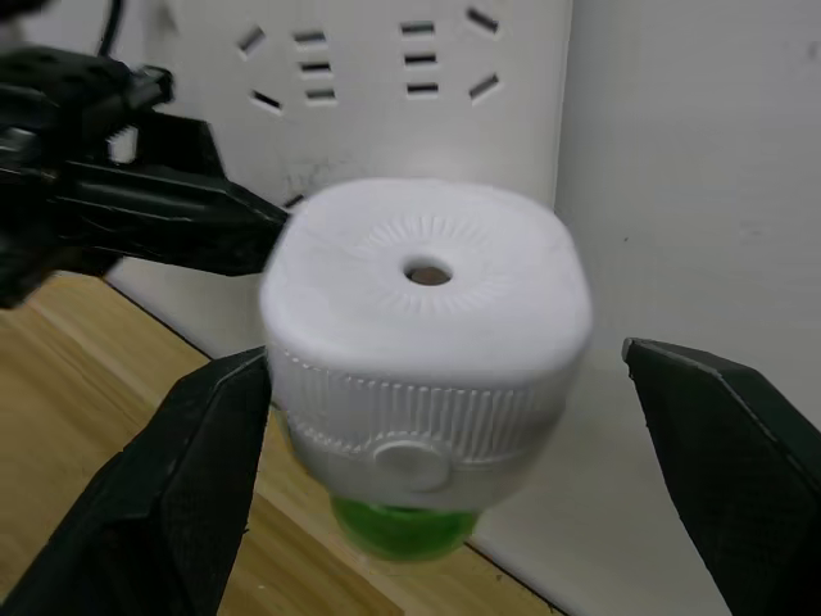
> Range to the mosquito repellent heater?
7.6 cm
> To grasp the mosquito repellent heater, what opening width is needed?
5.2 cm
> i need the depth for the green bottle
10.2 cm
> How long do you think the mosquito repellent heater is?
7.9 cm
